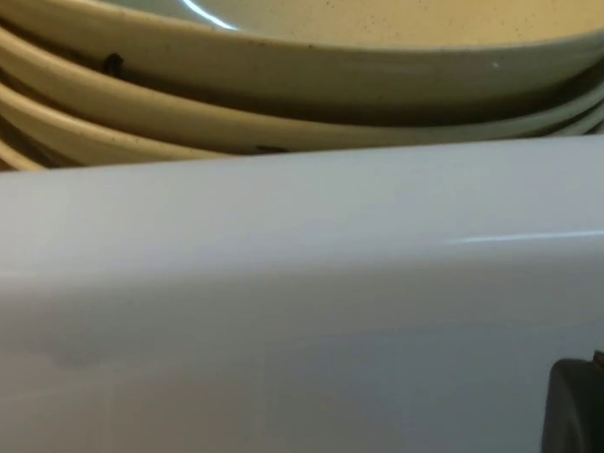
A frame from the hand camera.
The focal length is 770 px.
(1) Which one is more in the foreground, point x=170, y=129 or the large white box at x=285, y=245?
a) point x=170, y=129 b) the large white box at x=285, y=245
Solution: b) the large white box at x=285, y=245
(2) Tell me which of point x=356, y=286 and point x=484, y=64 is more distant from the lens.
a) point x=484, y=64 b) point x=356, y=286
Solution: a) point x=484, y=64
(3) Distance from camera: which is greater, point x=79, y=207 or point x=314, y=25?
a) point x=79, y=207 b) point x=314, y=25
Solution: b) point x=314, y=25
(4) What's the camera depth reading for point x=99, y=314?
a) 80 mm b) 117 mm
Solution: b) 117 mm
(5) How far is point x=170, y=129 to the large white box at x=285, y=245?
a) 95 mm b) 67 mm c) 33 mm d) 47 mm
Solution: b) 67 mm
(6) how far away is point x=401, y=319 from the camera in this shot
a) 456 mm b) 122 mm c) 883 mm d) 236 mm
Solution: b) 122 mm
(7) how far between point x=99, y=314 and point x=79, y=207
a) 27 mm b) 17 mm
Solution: b) 17 mm
